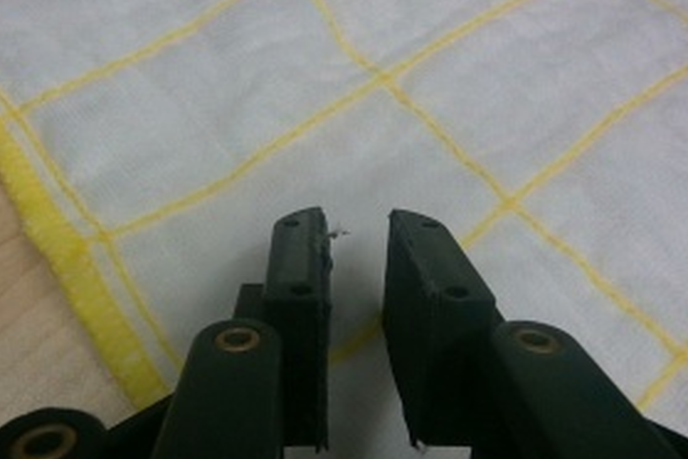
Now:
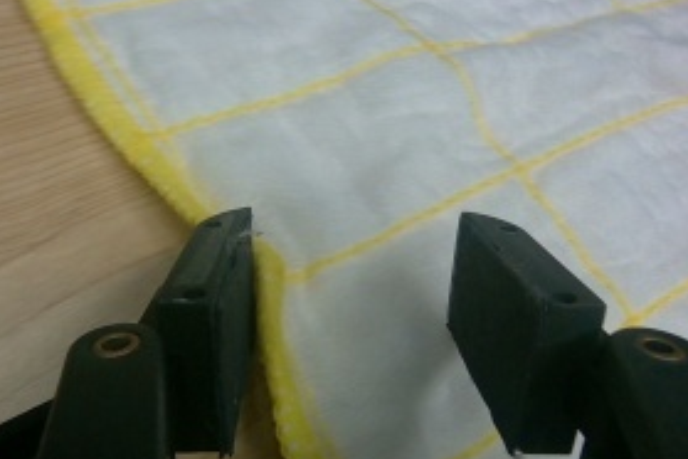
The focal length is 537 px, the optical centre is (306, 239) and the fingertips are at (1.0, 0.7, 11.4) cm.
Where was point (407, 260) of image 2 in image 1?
[263, 190]
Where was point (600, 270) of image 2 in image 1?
[471, 160]
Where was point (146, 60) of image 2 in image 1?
out of view
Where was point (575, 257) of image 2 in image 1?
[447, 153]
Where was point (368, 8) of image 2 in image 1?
out of view
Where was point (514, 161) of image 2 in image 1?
[377, 71]
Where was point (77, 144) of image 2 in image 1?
out of view
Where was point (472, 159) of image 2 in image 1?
[332, 77]
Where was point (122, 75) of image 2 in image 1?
out of view
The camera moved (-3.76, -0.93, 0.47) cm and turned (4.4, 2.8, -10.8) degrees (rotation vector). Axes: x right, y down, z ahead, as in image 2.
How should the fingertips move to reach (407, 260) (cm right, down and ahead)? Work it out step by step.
Same point in image 1: (263, 190)
Lens distortion: small
Corrected for the turn = (263, 190) rotated by (-4.4, -2.8, 10.8) degrees = (243, 221)
Shift in x = 243 - 407 = -164 px
Pixels from centre = 243 - 306 = -63 px
Depth = (focal length * move right - pixels from centre * move ahead) / shift = (537 * (-3.76) - (-63) * 0.47) / (-164) = (-2019.12 - (-29.61)) / (-164) = -1989.51 / (-164) = 12.1 cm
Right of the camera = (x - centre x) * depth / focal length = (407 - 306) * 12.1 / 537 = 2.3 cm
Down from the camera = (y - centre y) * depth / focal length = (260 - 239) * 12.1 / 537 = 0.5 cm
From the fingertips = (right, down, depth) - fingertips = (2.3, 0.5, 12.1) - (1.0, 0.7, 11.4) = (1.3, -0.2, 0.7) cm
Would closing now pinch that exact spot? maybe
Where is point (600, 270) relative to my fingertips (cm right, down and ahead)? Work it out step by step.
Same point in image 1: (471, 160)
Lens distortion: small
Corrected for the turn = (471, 160) rotated by (-4.4, -2.8, 10.8) degrees = (450, 231)
Shift in x = 450 - 600 = -150 px
Pixels from centre = 450 - 306 = 144 px
Depth = (focal length * move right - pixels from centre * move ahead) / shift = (537 * (-3.76) - 144 * 0.47) / (-150) = (-2019.12 - 67.68) / (-150) = -2086.8 / (-150) = 13.9 cm
Right of the camera = (x - centre x) * depth / focal length = (600 - 306) * 13.9 / 537 = 7.6 cm
Down from the camera = (y - centre y) * depth / focal length = (270 - 239) * 13.9 / 537 = 0.8 cm
From the fingertips = (right, down, depth) - fingertips = (7.6, 0.8, 13.9) - (1.0, 0.7, 11.4) = (6.6, 0.1, 2.5) cm
Would closing now pinch that exact spot? no
